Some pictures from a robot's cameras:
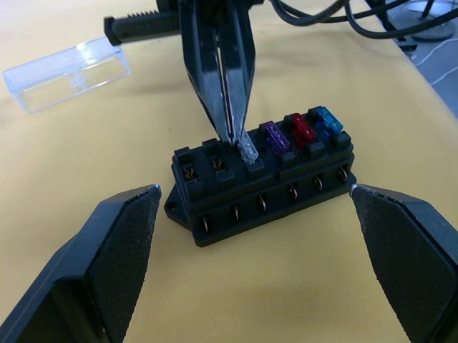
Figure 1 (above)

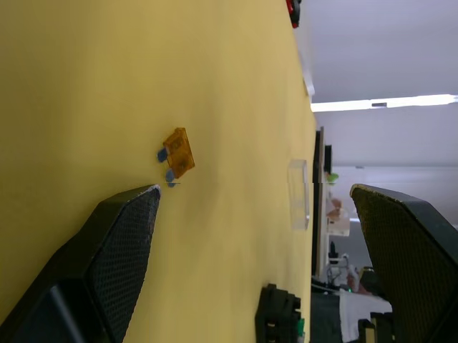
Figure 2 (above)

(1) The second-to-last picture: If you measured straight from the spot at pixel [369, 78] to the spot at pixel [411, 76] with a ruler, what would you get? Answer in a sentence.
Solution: The spot at pixel [369, 78] and the spot at pixel [411, 76] are 0.035 metres apart.
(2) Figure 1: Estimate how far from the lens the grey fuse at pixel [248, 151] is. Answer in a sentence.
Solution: The distance between the camera and the grey fuse at pixel [248, 151] comes out to 0.142 metres.
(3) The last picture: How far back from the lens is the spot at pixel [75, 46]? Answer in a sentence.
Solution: The range from the camera to the spot at pixel [75, 46] is 0.077 metres.
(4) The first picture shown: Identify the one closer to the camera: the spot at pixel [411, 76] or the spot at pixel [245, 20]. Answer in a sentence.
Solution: Between the spot at pixel [411, 76] and the spot at pixel [245, 20], the one more in the foreground is the spot at pixel [245, 20].
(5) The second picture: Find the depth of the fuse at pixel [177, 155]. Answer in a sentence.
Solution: From the lens, the fuse at pixel [177, 155] is about 0.118 metres away.
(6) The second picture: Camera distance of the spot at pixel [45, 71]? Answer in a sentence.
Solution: Along the camera's viewing axis, the spot at pixel [45, 71] is 0.070 metres out.
